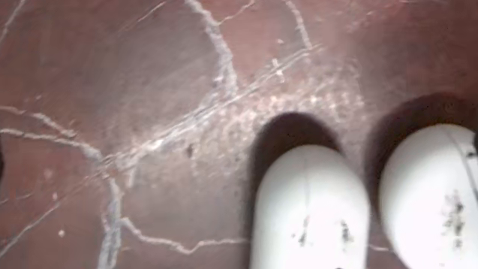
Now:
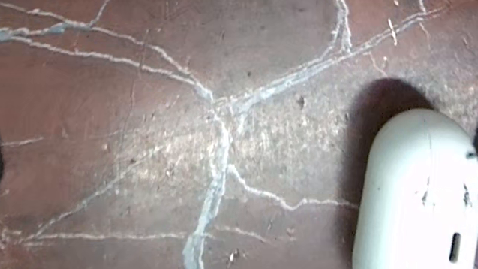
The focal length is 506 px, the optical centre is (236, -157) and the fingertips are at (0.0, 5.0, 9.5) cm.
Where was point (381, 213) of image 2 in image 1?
[267, 254]
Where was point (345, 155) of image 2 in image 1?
[239, 196]
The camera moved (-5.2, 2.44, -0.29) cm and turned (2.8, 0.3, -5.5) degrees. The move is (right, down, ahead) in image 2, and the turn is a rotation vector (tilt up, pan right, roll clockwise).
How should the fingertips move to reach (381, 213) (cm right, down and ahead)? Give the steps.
In image 1: (267, 254)
Lens distortion: small
Corrected for the turn = (267, 254) rotated by (-2.8, -0.3, 5.5) degrees = (223, 298)
Parallax in x = 223 - 381 = -158 px
Pixels from centre = 223 - 236 = -13 px
Depth = (focal length * move right - pixels from centre * move ahead) / parallax = (506 * (-5.2) - (-13) * (-0.29)) / (-158) = (-2631.2 - 3.77) / (-158) = -2634.97 / (-158) = 16.7 cm
Right of the camera: about 4.8 cm
Down from the camera: about 11.5 cm
Offset = (right, down, depth) - fingertips = (4.8, 11.5, 16.7) - (0.0, 5.0, 9.5) = (4.8, 6.5, 7.2) cm
Between the fingers? no
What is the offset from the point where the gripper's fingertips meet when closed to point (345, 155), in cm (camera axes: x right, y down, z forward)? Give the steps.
In image 1: (239, 196)
Lens distortion: small
Corrected for the turn = (239, 196) rotated by (-2.8, -0.3, 5.5) degrees = (200, 233)
Parallax in x = 200 - 345 = -145 px
Pixels from centre = 200 - 236 = -36 px
Depth = (focal length * move right - pixels from centre * move ahead) / parallax = (506 * (-5.2) - (-36) * (-0.29)) / (-145) = (-2631.2 - 10.44) / (-145) = -2641.64 / (-145) = 18.2 cm
Right of the camera: about 3.9 cm
Down from the camera: about 10.5 cm
Offset = (right, down, depth) - fingertips = (3.9, 10.5, 18.2) - (0.0, 5.0, 9.5) = (3.9, 5.5, 8.7) cm
Between the fingers? no
